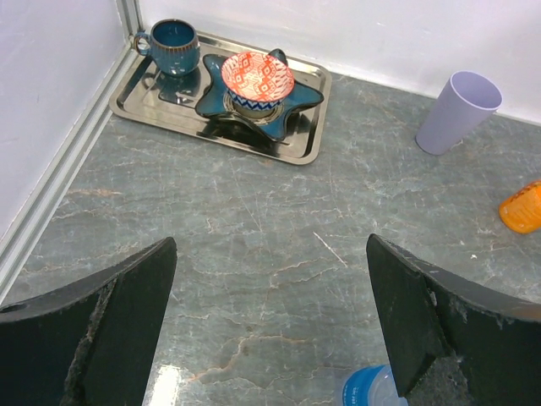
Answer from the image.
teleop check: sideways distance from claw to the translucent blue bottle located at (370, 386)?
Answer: Right: 86 mm.
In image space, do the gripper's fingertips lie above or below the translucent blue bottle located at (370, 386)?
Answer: Above.
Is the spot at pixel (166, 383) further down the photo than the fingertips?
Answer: Yes.
